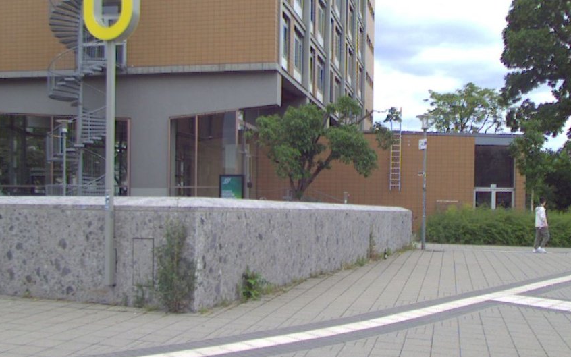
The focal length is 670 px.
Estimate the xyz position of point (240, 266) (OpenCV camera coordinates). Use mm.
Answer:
(-645, 1249, 9734)

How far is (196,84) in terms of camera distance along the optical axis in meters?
32.8

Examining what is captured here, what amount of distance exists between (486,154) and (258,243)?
32.4 meters

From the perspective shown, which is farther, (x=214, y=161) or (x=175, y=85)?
(x=214, y=161)

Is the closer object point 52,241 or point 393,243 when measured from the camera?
point 52,241

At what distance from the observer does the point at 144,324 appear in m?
7.68

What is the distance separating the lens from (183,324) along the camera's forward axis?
765 centimetres

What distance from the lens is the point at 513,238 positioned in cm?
2611

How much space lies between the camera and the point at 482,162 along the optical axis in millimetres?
40238

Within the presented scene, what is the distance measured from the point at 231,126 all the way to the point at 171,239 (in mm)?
31126

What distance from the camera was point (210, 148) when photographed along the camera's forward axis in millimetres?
36613

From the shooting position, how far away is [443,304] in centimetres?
951

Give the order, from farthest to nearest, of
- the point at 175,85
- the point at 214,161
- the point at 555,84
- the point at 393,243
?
the point at 555,84, the point at 214,161, the point at 175,85, the point at 393,243

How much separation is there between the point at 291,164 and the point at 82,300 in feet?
69.4

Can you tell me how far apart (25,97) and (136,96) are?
20.1 feet

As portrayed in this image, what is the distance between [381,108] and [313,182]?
5.72 metres

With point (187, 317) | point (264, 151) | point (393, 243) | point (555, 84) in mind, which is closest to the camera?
point (187, 317)

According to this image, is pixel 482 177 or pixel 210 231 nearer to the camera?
pixel 210 231

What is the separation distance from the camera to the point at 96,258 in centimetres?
910

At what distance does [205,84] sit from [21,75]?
9.67 m

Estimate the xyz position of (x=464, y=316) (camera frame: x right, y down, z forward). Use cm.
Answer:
(233, 173, 860)

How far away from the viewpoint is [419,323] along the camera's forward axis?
817cm

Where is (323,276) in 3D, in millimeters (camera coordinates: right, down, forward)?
(730, 1786, 12559)
